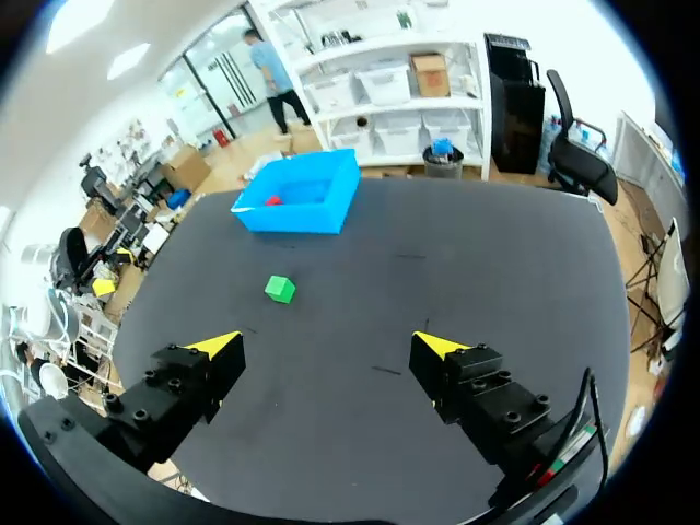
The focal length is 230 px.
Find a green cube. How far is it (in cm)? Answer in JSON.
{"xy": [281, 289], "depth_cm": 32.3}
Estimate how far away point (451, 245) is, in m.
0.303
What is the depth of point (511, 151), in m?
1.124
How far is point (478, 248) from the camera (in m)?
0.283
